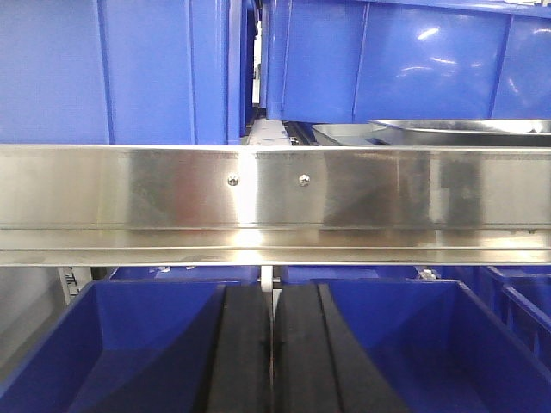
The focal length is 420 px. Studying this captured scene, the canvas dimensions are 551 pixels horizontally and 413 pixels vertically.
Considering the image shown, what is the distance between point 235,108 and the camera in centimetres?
37.0

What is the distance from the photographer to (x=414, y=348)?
2.988ft

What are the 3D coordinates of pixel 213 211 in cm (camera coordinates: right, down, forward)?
(-4.1, 1.8, 32.7)

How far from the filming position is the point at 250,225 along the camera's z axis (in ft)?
1.089

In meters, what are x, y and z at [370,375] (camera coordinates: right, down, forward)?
(0.018, 0.032, 0.074)

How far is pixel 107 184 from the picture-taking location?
1.035ft

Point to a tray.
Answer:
(456, 132)

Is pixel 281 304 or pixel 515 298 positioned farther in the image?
pixel 515 298

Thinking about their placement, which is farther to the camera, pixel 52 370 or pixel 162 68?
pixel 52 370

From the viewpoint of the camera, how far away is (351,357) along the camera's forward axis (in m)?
0.080

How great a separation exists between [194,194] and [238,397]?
0.259 meters

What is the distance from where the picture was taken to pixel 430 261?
342 mm

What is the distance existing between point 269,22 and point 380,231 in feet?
1.122

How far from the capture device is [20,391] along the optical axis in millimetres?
623

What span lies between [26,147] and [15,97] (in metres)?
0.068

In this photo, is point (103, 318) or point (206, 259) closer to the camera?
point (206, 259)

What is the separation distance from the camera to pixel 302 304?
0.324ft

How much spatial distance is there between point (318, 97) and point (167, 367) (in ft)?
1.752
